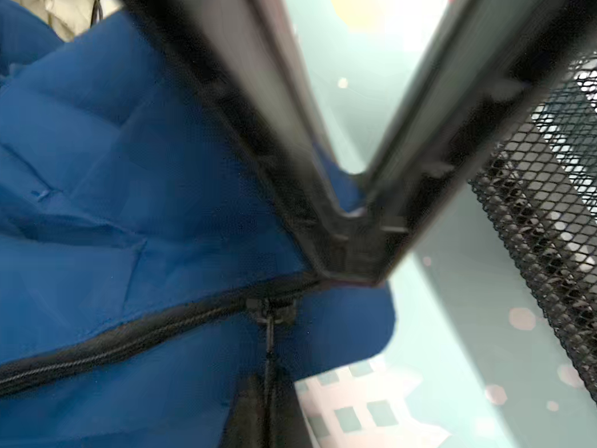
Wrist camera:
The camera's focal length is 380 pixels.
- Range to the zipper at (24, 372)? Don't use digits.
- one hundred twenty-six millimetres
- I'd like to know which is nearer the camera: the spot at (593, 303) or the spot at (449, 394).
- the spot at (593, 303)
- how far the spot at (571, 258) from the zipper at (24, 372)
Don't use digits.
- two hundred sixty millimetres
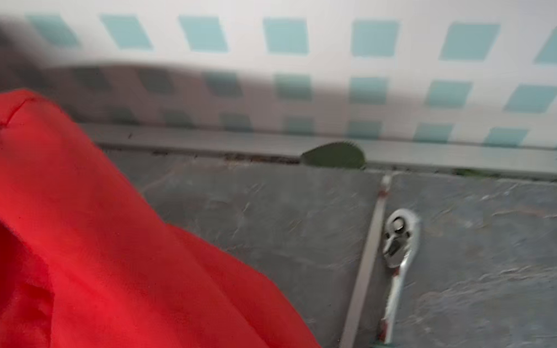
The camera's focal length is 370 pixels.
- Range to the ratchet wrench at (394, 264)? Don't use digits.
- two hundred fifty-five millimetres
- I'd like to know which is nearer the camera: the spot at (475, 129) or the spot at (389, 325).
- the spot at (389, 325)
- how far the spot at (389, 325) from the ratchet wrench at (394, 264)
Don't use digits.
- thirty-nine millimetres
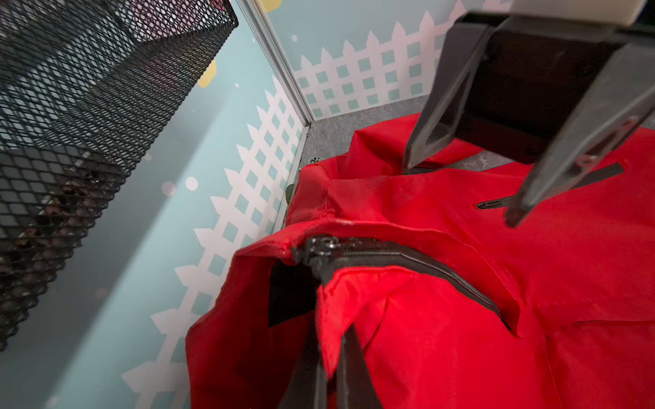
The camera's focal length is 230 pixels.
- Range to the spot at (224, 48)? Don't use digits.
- four hundred fifty-eight millimetres
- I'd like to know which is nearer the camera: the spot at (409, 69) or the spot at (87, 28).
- the spot at (87, 28)
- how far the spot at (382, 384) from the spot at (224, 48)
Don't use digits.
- five hundred fifty-nine millimetres
